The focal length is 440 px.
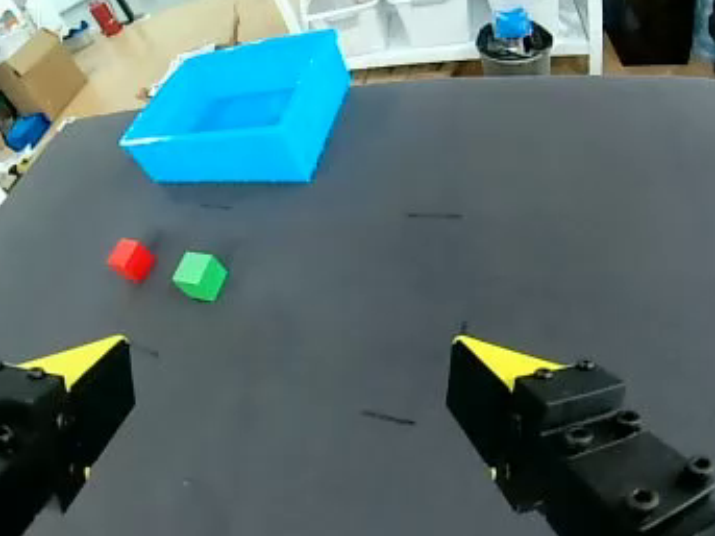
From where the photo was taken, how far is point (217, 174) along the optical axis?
0.434 metres

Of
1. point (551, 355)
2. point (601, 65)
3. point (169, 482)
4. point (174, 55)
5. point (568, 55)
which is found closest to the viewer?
point (551, 355)

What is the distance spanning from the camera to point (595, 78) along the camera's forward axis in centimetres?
36.8

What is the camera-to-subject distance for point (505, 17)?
3.826 feet

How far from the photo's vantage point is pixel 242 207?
0.416 meters

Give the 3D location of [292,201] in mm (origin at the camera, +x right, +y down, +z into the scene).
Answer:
(-59, -61, 399)

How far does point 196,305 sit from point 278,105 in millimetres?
264

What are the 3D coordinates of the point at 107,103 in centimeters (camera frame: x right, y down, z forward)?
(-165.7, -105.1, 243.8)

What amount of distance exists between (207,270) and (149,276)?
9.7 cm

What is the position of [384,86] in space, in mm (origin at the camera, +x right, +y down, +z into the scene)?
(33, -197, 455)

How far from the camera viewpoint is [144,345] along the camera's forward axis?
357mm

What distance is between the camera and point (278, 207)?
401 millimetres

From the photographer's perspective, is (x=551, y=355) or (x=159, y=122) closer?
(x=551, y=355)

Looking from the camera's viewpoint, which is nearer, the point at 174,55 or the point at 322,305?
the point at 322,305

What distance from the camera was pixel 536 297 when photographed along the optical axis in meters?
0.282

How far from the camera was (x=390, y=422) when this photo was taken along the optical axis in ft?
0.879

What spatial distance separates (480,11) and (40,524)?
1.683 metres

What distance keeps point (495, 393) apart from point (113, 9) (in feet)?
15.816

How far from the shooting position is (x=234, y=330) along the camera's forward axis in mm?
340

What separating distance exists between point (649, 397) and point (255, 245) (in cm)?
33.2

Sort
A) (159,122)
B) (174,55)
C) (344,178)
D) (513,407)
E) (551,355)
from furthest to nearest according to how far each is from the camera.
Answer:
(174,55), (159,122), (344,178), (551,355), (513,407)

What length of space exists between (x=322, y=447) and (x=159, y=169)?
35.7 cm
